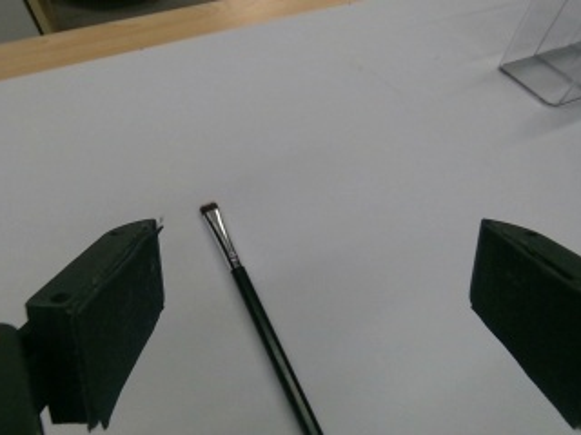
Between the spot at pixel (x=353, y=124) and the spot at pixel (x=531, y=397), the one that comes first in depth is the spot at pixel (x=531, y=397).
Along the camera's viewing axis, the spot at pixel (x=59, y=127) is 25.9 cm out.
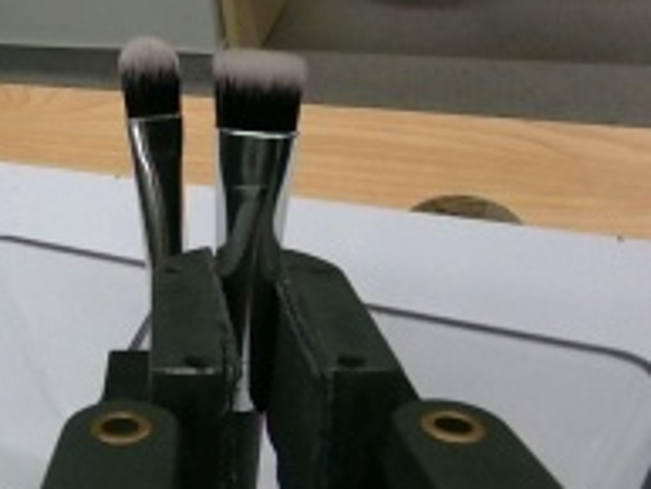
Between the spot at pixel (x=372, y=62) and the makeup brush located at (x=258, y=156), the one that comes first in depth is the makeup brush located at (x=258, y=156).
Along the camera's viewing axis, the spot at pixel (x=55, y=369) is 16.4 cm out.
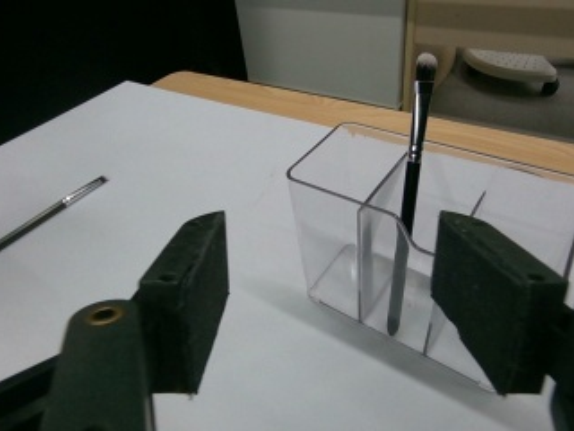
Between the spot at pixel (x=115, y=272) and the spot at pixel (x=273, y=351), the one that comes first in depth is the spot at pixel (x=273, y=351).
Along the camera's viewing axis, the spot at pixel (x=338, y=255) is 21.0 cm out.
